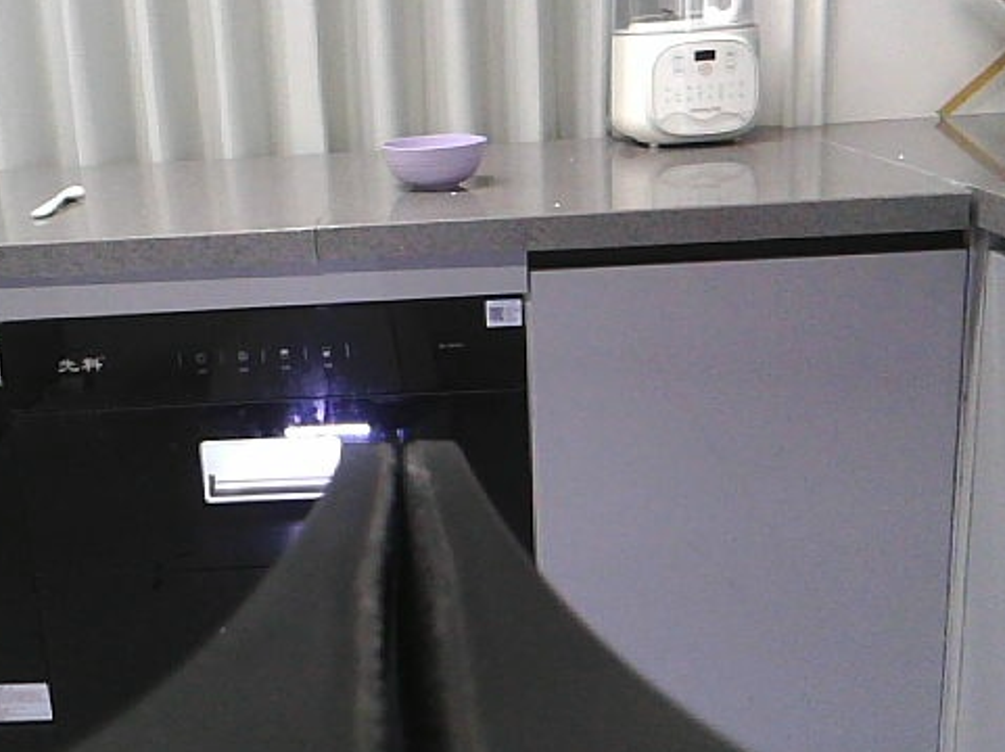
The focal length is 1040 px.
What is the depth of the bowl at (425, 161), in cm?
127.7
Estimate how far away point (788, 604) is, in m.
1.230
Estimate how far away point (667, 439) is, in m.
1.161
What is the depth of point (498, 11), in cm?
169.2
